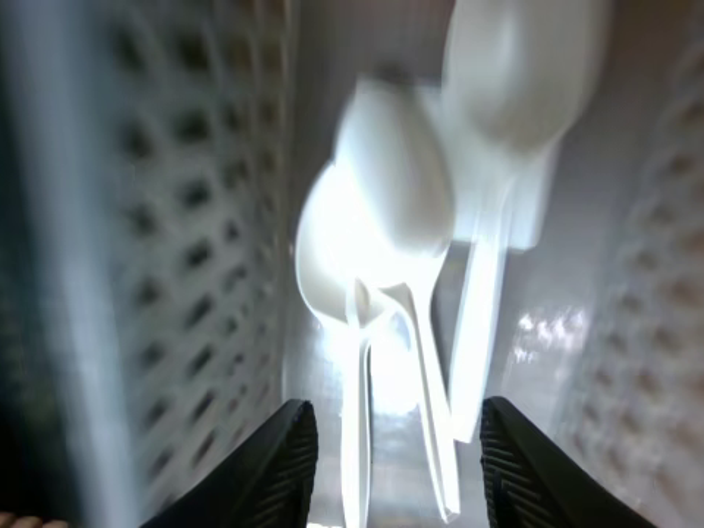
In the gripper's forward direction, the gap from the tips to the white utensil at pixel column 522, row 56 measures 7.7 cm.
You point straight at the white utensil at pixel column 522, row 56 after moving 3.8 cm right and 6.8 cm up.
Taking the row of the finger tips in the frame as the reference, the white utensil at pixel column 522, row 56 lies above it.
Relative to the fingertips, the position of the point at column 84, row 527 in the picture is lower.
